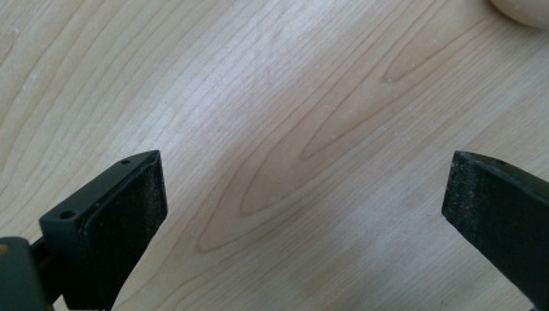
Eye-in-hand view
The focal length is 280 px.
So how far away from us is point (209, 74) in this picture? Give it in millimetres.
130 millimeters.
Point (250, 218) — depth? Give it in millimetres.
136 millimeters.
From this vantage point, how far off is point (308, 17)? Give it in millimetres.
126 millimeters.
Checking: how far is point (352, 65) from my camera right now? Give it in millimetres.
127 millimeters.
distance from camera to point (257, 14)? Give it in millimetres.
126 millimeters.
In this picture, how far from the camera is point (114, 43)? Give it in millimetres.
130 millimeters.
